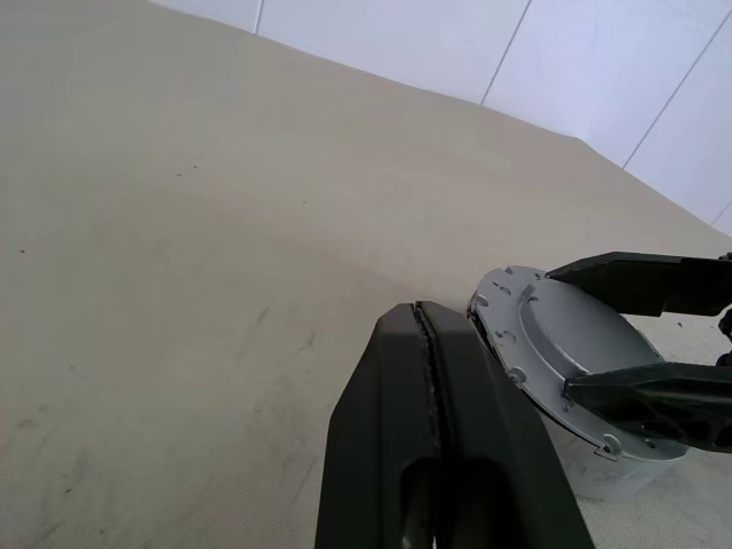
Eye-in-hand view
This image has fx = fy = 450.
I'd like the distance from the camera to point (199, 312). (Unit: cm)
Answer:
Around 17.2 centimeters.
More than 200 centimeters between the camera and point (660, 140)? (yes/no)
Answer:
No.
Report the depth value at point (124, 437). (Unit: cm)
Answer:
Around 12.4 centimeters.
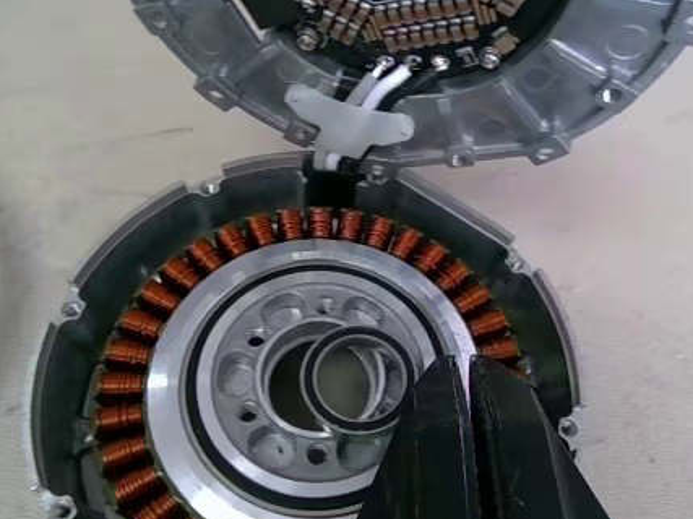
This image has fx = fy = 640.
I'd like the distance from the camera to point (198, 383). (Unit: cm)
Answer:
Around 10.7 centimeters.
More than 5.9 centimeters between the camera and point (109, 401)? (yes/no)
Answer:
Yes.
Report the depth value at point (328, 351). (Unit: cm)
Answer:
Around 11.2 centimeters.
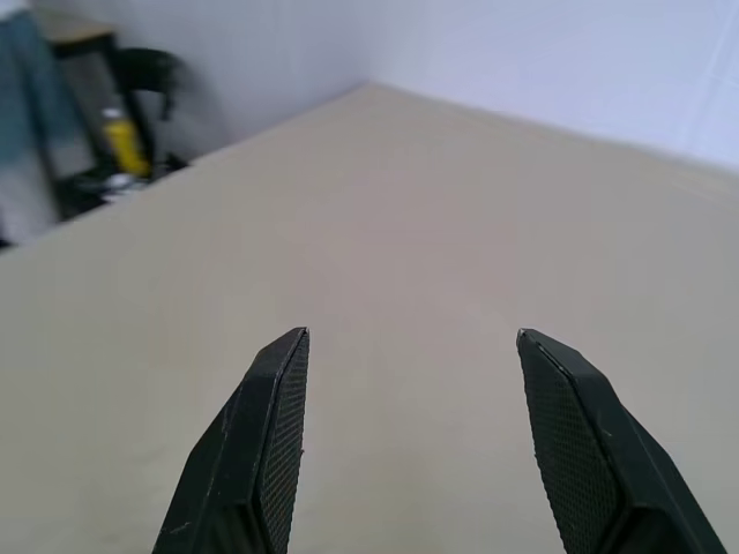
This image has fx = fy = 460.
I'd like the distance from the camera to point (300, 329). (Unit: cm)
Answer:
Around 10.5 centimeters.
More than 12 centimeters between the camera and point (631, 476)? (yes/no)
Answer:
No.
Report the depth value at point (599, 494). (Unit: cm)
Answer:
Around 6.8 centimeters.
